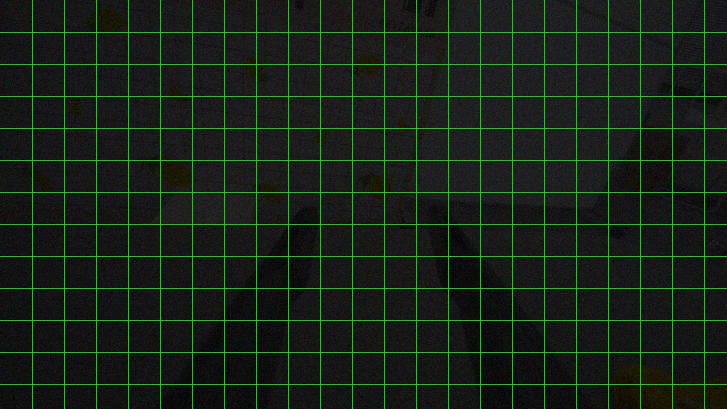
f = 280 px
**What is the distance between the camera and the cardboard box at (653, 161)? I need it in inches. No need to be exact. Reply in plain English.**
81 inches from the camera.

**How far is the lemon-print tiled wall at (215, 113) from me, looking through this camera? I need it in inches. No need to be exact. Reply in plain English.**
Roughly 28 inches from the viewpoint.

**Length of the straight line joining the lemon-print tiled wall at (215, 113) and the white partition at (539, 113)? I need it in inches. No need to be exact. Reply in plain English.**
approx 47 inches

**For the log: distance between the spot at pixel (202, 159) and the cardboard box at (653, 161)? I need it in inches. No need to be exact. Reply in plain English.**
I'd say 119 inches.

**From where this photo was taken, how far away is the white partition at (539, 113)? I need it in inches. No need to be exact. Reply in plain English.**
Estimated at 44 inches.

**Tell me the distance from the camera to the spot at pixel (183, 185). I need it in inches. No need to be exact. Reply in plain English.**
Estimated at 31 inches.

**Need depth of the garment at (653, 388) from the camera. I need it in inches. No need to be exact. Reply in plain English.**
The camera is 8 inches from the garment at (653, 388).

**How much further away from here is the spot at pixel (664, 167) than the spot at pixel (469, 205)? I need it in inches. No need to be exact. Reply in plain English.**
My estimate is 29 inches.

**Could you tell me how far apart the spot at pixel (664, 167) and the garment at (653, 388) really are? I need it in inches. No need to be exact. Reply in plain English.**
Estimated: 112 inches.

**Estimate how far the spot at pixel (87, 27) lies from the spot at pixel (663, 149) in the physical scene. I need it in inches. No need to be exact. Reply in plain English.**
Roughly 128 inches.

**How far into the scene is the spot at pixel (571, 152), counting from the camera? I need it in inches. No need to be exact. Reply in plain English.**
49 inches from the camera.

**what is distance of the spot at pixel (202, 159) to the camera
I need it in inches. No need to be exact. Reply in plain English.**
30 inches or so.

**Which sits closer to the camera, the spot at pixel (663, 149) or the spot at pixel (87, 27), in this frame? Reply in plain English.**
The spot at pixel (87, 27) is in front.

